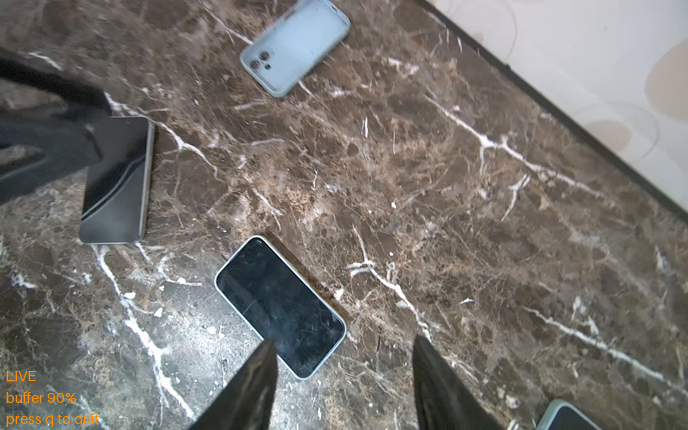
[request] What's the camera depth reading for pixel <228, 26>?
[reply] 33.7 centimetres.
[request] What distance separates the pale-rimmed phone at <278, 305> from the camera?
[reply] 27.2 centimetres.
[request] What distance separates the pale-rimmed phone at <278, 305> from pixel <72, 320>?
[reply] 23.2 centimetres.
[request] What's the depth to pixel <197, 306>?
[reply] 27.6 centimetres.
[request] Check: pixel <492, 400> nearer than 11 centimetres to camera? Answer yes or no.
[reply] No.
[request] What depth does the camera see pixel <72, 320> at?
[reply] 26.9 centimetres.
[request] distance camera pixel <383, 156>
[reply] 31.2 centimetres.
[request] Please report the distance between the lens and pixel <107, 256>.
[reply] 28.1 centimetres.
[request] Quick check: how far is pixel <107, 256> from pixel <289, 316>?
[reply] 22.5 centimetres.
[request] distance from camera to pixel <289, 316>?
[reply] 27.0 centimetres.
